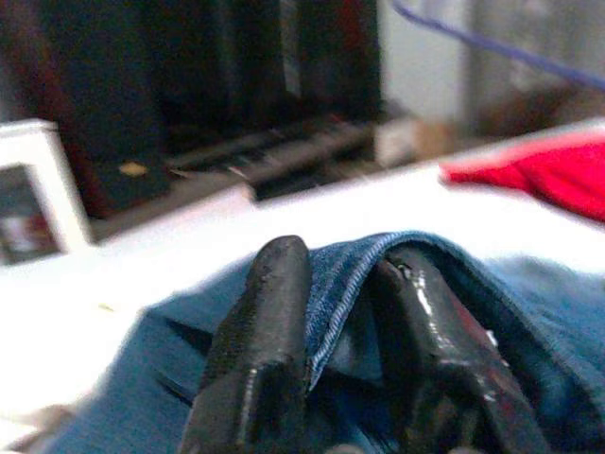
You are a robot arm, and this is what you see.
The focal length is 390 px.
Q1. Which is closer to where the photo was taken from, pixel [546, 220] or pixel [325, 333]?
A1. Pixel [325, 333]

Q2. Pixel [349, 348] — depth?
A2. 92 millimetres

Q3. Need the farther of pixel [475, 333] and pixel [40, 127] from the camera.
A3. Pixel [40, 127]

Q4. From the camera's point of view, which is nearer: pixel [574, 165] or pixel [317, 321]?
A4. Pixel [317, 321]

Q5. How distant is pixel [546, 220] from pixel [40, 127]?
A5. 979 millimetres

